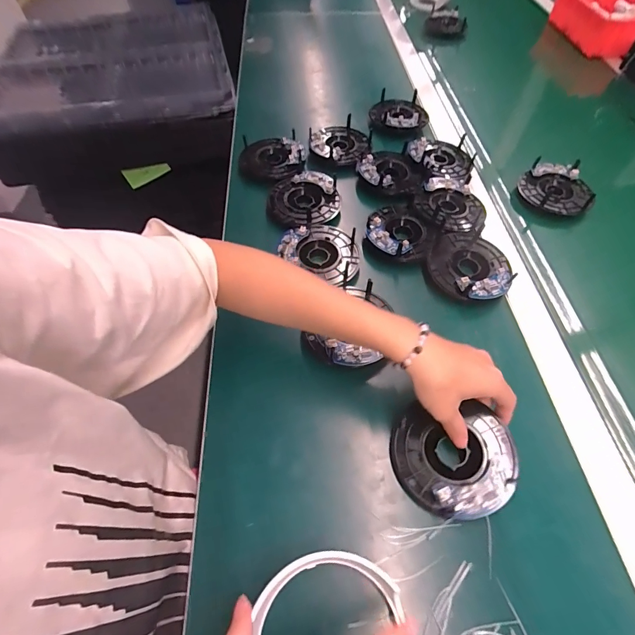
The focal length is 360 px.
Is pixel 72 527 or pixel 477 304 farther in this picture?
pixel 477 304

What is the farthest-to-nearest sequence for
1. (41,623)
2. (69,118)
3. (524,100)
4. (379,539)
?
(524,100)
(69,118)
(379,539)
(41,623)

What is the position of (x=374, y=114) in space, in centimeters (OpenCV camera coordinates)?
(10.2, -36.3, 64.4)

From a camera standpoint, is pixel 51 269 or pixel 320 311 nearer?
pixel 51 269

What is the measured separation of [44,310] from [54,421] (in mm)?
63

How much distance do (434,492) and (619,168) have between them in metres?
0.891

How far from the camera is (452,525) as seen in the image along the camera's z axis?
11.82 inches

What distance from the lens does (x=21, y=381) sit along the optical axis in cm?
18.0

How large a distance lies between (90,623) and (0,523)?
0.089 m

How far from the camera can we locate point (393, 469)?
1.063ft

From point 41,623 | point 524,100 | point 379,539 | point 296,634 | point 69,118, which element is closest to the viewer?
point 41,623

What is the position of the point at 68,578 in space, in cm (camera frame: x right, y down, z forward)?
(-13.2, 13.8, 19.1)

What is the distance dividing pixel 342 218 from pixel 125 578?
1.454 ft

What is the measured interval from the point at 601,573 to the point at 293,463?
0.260 meters

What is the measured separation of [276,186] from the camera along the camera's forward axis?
0.522 metres

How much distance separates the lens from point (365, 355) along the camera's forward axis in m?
0.361

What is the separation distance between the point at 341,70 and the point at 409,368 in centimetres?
90.7

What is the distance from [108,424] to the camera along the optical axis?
0.243 meters

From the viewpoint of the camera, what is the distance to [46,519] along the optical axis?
7.21 inches

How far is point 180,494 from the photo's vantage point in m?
0.339

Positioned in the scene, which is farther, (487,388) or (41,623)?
(487,388)

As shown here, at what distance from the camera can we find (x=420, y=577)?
0.283 meters

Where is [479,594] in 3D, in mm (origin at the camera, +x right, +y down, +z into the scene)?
(124, 212, 276)
